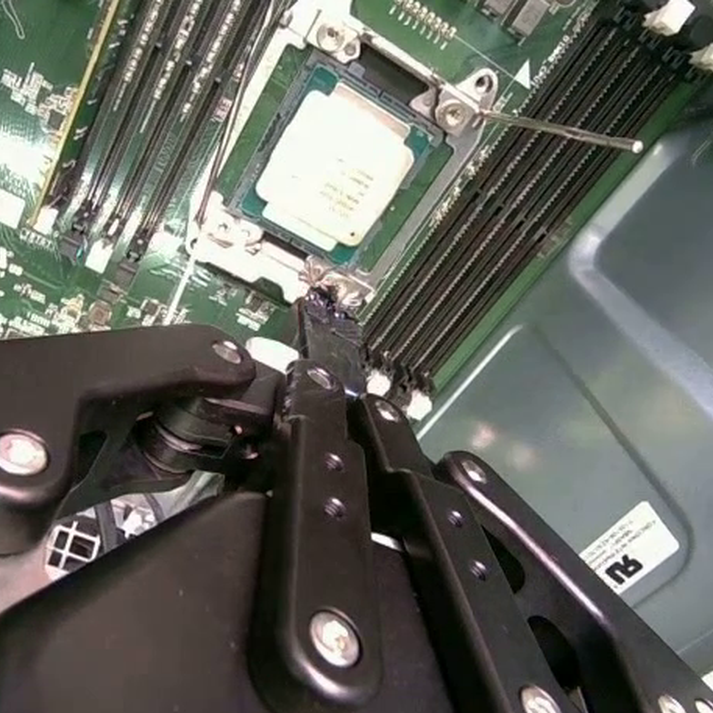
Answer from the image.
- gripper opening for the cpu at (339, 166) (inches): 1.7
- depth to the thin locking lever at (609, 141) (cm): 14.2
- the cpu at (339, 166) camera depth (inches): 8.0
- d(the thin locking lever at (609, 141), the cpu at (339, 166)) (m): 0.084
